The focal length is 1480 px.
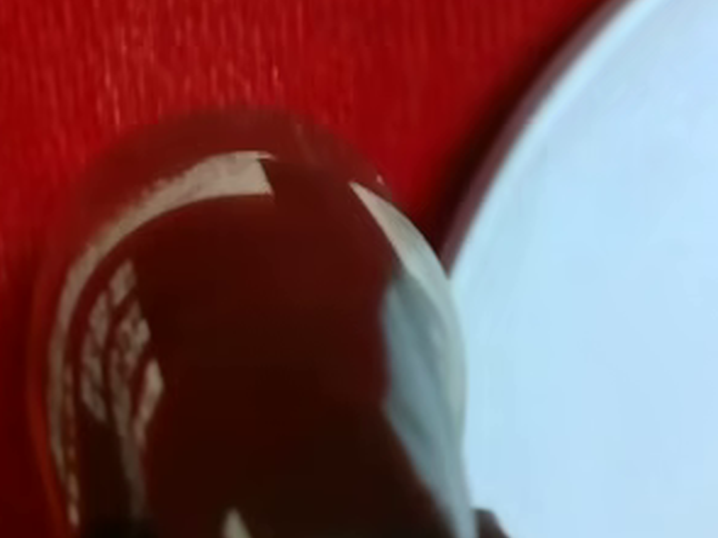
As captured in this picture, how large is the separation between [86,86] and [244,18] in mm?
28

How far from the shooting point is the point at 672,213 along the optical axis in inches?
10.20

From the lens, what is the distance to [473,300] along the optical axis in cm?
25.1

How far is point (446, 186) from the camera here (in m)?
0.253

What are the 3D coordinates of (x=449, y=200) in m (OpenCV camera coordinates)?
(0.015, -0.012, 0.254)

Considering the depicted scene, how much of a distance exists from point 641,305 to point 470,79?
5.1 cm

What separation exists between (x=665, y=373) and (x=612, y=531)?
3.1cm

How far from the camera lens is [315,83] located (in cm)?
24.3

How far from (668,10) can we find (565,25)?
0.017 m

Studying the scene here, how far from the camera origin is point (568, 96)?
0.704 feet

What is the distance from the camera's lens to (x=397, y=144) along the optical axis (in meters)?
0.249

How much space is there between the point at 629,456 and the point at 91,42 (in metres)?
0.121

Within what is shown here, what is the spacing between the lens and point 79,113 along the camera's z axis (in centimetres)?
23.8

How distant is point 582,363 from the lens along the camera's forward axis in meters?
0.265

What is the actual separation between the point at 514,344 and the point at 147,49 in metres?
0.081

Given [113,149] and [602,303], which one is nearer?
[113,149]

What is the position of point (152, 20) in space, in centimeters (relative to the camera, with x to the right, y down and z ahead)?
(-3.3, -4.0, 23.5)

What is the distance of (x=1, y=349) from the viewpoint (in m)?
0.248

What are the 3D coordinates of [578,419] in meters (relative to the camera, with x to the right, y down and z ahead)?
(0.039, 0.027, 0.268)
